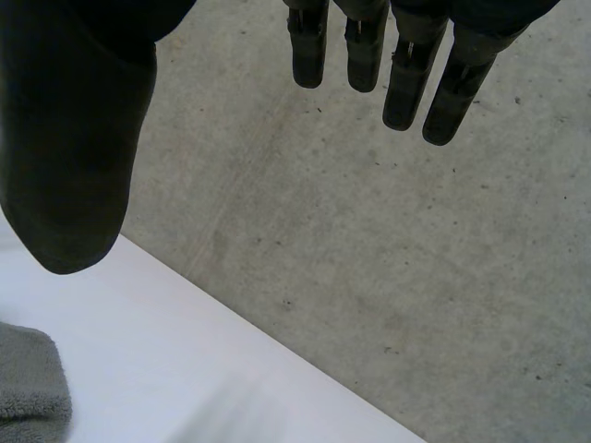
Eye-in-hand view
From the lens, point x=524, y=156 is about 60.6 cm away.
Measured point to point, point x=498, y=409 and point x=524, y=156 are 44.1 cm apart.
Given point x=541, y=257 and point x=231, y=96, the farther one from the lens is point x=231, y=96.
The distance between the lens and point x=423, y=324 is 65.5 cm.
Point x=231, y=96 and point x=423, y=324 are 56.4 cm apart.
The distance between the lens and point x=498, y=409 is 63.2 cm.
